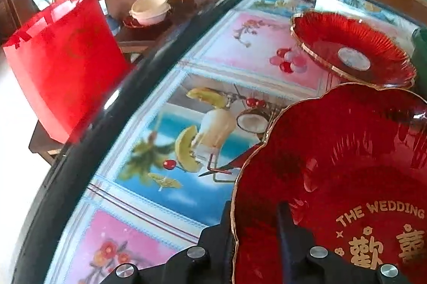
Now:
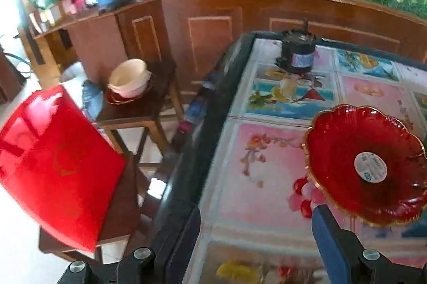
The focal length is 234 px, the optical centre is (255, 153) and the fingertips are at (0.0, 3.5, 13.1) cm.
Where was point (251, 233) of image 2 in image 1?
[229, 71]
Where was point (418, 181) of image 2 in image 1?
[400, 75]
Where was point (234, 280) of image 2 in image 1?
[201, 101]
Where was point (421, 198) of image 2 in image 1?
[401, 85]
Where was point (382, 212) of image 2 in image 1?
[359, 82]
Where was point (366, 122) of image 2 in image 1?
[353, 28]
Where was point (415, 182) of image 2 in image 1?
[396, 76]
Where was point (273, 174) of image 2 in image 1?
[261, 42]
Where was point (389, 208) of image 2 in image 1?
[367, 83]
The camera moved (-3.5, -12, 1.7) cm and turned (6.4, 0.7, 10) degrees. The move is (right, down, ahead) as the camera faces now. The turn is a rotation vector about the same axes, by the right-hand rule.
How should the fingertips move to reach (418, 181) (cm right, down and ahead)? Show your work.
Match in image 1: (400, 75)
Lens distortion: too large to triangulate
Estimated depth ≈ 21.5 cm
Right of the camera ≈ 18.4 cm
Down from the camera ≈ 3.1 cm
Offset = (right, down, depth) - fingertips = (18.4, 3.1, 21.5) - (0.0, 3.5, 13.1) = (18.4, -0.4, 8.4) cm
Is that point where the fingertips would close? no
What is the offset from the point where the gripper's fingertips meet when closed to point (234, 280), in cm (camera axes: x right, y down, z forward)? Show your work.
Match in image 1: (201, 101)
Lens distortion: too large to triangulate
Estimated depth ≈ 17.5 cm
Right of the camera ≈ -1.7 cm
Down from the camera ≈ 10.6 cm
Offset = (right, down, depth) - fingertips = (-1.7, 10.6, 17.5) - (0.0, 3.5, 13.1) = (-1.7, 7.1, 4.4) cm
Is that point where the fingertips would close? no
